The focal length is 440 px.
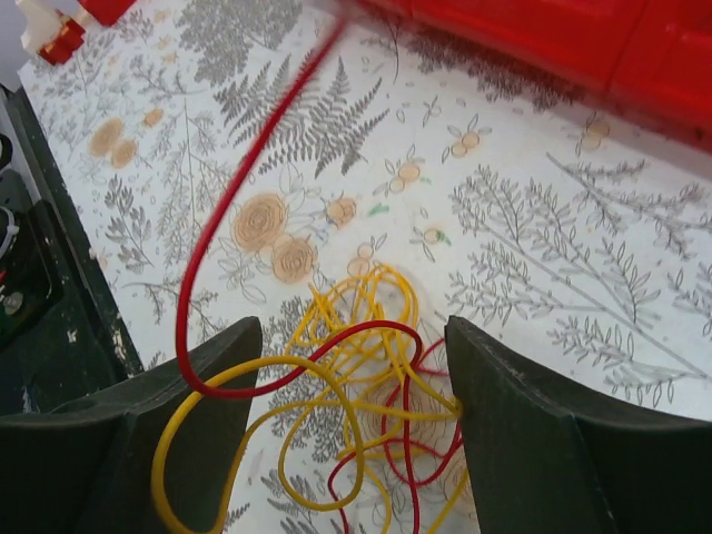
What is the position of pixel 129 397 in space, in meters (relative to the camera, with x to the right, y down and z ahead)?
(-0.042, 0.023, 0.080)

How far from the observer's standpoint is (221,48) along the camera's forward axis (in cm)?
36.3

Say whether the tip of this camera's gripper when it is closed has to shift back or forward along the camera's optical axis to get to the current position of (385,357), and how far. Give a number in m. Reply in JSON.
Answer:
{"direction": "forward", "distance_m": 0.060}

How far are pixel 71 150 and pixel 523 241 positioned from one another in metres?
0.407

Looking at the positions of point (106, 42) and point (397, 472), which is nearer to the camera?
point (397, 472)

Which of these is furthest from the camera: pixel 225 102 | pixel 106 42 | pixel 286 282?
pixel 106 42

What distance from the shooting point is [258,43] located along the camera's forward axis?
1.129ft

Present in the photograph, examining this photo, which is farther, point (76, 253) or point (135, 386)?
point (76, 253)

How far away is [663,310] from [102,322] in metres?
0.333

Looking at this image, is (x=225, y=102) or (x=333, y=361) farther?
(x=225, y=102)

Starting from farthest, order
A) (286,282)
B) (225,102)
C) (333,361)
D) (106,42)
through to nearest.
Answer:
(106,42), (225,102), (286,282), (333,361)

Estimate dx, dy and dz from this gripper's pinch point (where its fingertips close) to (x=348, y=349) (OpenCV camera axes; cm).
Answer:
(-0.2, 2.0, 6.8)

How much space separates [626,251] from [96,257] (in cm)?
34.8

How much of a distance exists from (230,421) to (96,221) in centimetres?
29.9

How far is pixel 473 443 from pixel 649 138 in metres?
0.169

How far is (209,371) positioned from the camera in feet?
0.323

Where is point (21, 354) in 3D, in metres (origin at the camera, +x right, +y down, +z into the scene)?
(-0.252, 0.062, 0.325)

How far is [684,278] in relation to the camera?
172 millimetres

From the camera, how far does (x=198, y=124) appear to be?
0.337 metres

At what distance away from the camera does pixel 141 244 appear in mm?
311

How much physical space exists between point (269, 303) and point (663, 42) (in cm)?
21.3

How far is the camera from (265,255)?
262 millimetres

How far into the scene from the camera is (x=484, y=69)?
24.8cm

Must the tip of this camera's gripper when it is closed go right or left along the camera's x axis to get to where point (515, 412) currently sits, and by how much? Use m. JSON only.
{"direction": "right", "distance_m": 0.033}

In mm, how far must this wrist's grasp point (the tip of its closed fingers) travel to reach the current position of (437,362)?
66

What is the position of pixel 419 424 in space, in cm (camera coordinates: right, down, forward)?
(2.8, 6.7, 19.2)

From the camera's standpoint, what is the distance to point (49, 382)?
11.89 inches
